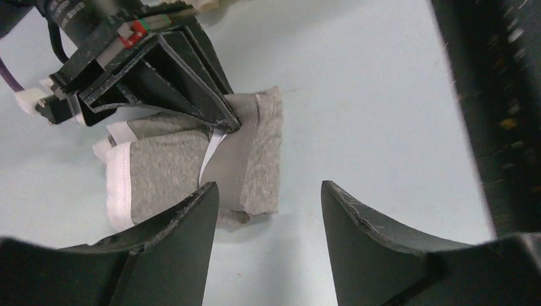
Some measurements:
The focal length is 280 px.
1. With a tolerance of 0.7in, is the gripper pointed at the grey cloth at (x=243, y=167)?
Nope
